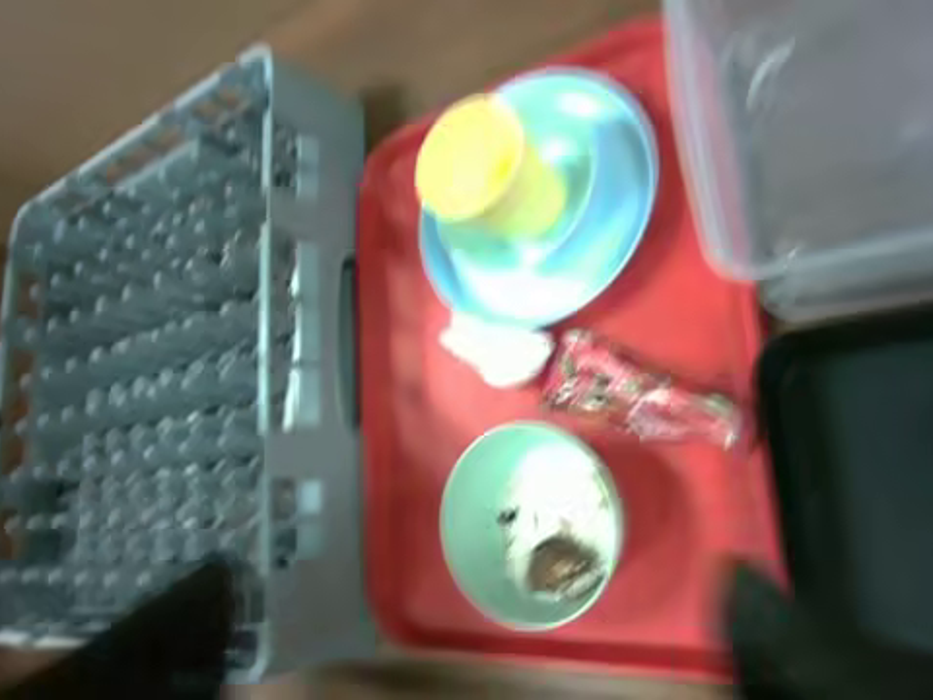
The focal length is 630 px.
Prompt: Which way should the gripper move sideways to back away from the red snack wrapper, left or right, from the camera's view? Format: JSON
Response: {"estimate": "left"}

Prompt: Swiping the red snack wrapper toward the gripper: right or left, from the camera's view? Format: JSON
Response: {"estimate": "left"}

